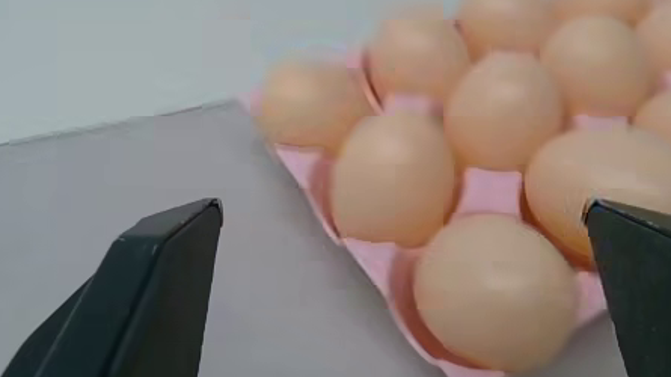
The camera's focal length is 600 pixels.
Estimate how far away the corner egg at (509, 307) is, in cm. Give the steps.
True span ~ 4.4 cm
Opposite edges: (437, 235), (555, 353)
Span in pixels = sqrt((555 - 437)**2 + (353 - 235)**2) = 167 px
Distance = focal length * true span / span in pixels = 600 * 4.4 / 167 = 15.8 cm
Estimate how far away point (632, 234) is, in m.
0.090
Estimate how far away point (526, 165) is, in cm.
19.8
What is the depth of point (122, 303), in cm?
6.8
